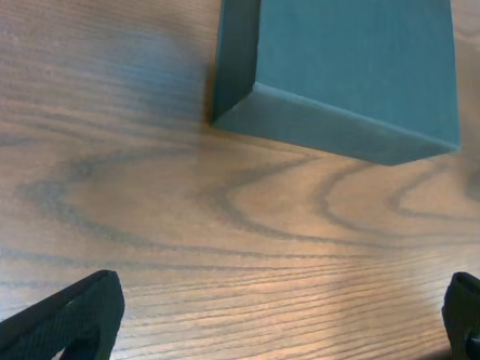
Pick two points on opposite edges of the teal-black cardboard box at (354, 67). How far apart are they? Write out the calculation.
Real span: about 21.2 cm
Edge pixels: (216, 67), (454, 67)
Span in pixels = 454 - 216 = 238 px
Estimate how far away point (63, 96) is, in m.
0.229
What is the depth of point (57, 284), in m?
0.211
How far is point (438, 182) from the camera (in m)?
0.412
